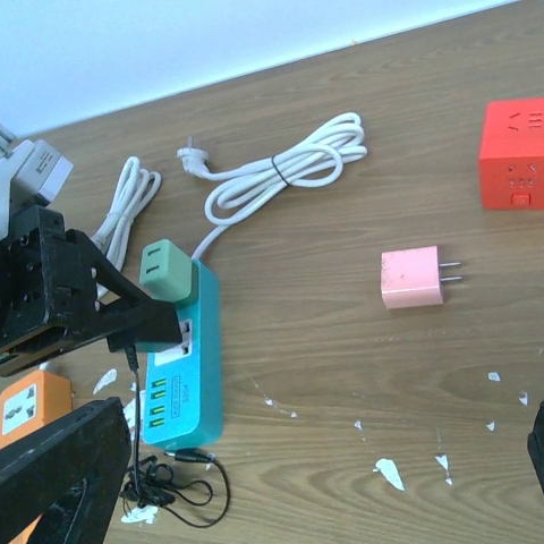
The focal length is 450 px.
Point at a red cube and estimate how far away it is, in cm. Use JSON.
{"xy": [527, 130], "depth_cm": 31.2}
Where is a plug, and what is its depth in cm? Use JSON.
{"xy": [411, 278], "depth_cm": 31.8}
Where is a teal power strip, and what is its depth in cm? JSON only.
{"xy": [183, 397], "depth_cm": 32.5}
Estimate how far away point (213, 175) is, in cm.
46.9
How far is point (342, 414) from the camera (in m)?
0.31
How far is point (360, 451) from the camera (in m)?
0.29
